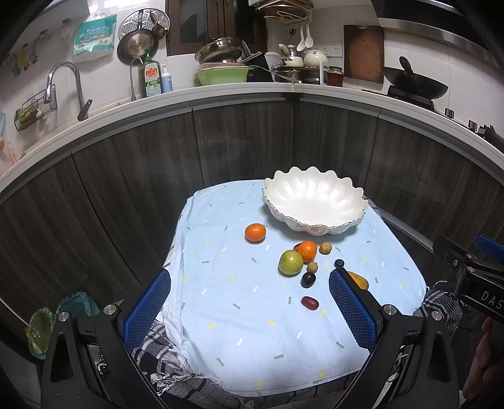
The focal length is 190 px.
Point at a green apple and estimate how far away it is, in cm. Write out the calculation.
Position in the image: (291, 260)
Edge pixels: (287, 274), (295, 250)
Size in the image = √((295 - 287)² + (274 - 250)²) = 25 px
Real size ≈ 4.8 cm
Depth = focal length · real size / size in the image = 190 · 4.8 / 25 = 36.5 cm
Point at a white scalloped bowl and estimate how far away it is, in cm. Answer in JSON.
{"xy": [319, 203], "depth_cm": 54.1}
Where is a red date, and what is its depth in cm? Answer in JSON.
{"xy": [310, 303], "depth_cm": 29.7}
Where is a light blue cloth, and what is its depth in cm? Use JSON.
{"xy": [237, 320], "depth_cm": 29.1}
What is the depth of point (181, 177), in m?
0.619
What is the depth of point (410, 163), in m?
0.428
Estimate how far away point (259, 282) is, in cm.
35.4
